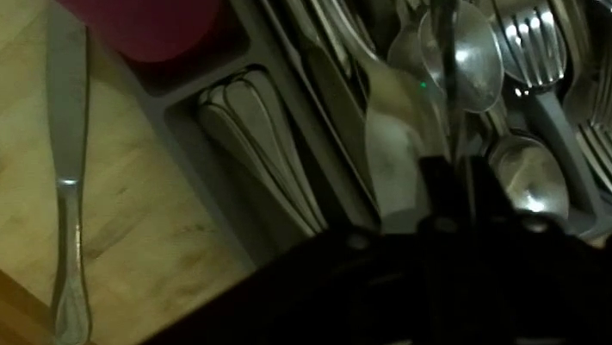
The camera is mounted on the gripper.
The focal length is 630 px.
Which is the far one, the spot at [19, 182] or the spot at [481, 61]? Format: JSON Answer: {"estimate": "spot at [19, 182]"}
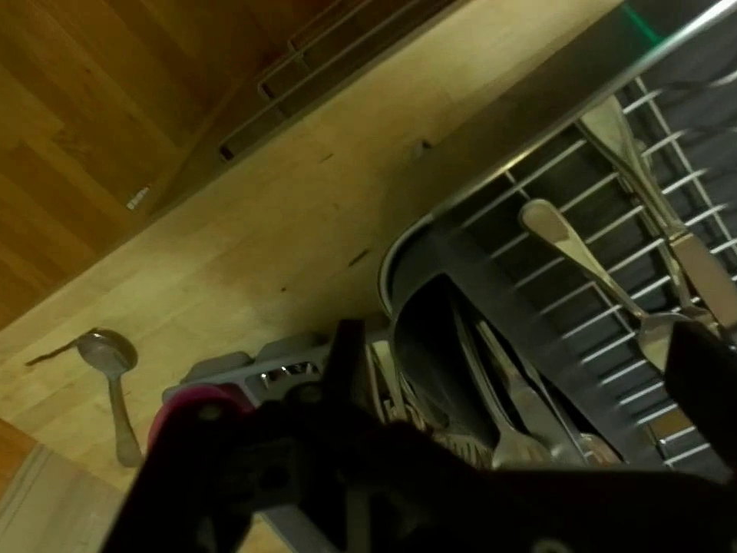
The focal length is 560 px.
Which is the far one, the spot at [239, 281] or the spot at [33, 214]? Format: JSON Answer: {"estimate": "spot at [33, 214]"}
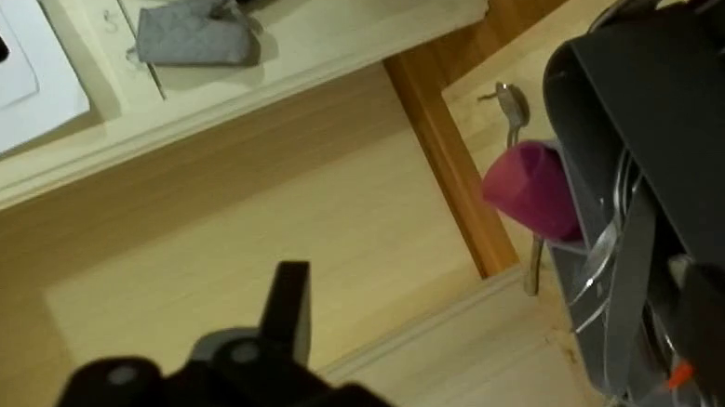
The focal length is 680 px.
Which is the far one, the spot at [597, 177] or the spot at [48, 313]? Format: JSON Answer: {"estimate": "spot at [48, 313]"}
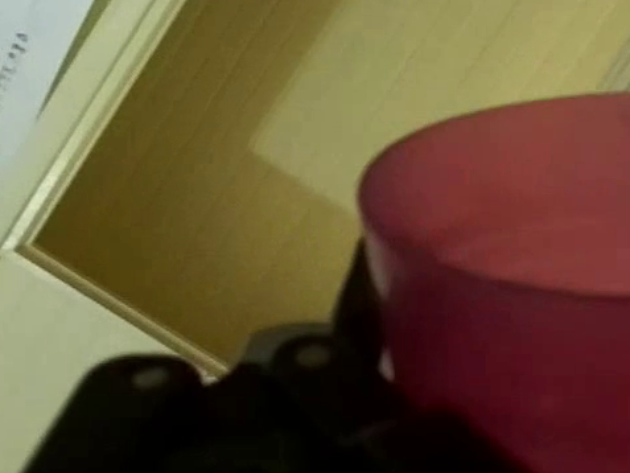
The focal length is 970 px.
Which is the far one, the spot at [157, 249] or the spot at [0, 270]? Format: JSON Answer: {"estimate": "spot at [157, 249]"}
